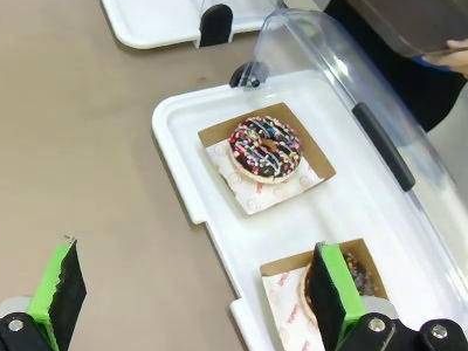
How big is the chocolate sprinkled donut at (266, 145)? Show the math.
Actual size ≈ 8.9 cm
Edges: (232, 149), (300, 149)
Size in the image = 300 - 232 = 68 px
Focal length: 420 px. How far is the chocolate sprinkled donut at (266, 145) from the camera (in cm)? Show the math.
Distance from the camera = focal length * actual size / size in the image = 420 * 8.9 / 68 = 55.0 cm
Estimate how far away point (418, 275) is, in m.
0.484
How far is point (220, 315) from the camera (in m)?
0.443
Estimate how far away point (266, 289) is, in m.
0.435
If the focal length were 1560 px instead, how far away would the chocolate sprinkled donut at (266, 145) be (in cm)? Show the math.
Distance from the camera = focal length * actual size / size in the image = 1560 * 8.9 / 68 = 204.2 cm
